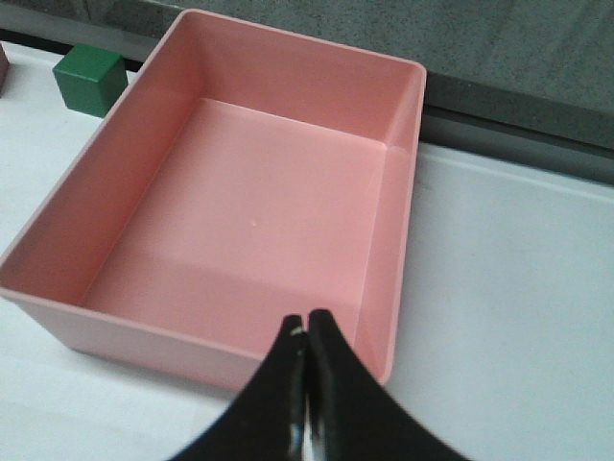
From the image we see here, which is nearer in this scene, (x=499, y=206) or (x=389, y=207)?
(x=389, y=207)

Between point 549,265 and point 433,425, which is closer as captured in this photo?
point 433,425

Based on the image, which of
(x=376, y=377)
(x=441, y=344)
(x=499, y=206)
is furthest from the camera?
(x=499, y=206)

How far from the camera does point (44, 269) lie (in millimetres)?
318

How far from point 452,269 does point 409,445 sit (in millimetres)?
399

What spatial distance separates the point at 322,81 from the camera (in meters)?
0.48

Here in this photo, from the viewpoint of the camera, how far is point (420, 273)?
0.43 m

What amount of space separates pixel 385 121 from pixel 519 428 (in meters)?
0.31

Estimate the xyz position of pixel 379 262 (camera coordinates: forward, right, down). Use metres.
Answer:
(0.380, 0.061, 0.035)

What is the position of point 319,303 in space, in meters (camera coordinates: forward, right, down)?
(0.398, 0.014, 0.071)

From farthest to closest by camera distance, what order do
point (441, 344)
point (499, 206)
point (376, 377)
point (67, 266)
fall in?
1. point (499, 206)
2. point (441, 344)
3. point (67, 266)
4. point (376, 377)

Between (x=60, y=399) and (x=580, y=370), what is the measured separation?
406 millimetres

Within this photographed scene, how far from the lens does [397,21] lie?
1.651 feet

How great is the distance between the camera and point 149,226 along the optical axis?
420mm

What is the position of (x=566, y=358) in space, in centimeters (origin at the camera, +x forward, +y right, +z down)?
(40.3, 22.2, 11.8)

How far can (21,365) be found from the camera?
342mm

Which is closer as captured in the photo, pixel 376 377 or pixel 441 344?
pixel 376 377

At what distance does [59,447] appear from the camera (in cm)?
31.5

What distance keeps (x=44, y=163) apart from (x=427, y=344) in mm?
387

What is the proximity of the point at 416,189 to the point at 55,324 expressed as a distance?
0.35 metres

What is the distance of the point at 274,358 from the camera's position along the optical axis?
0.293ft

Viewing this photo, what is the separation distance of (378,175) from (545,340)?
21.6 centimetres

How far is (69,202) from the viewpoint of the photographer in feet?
1.08
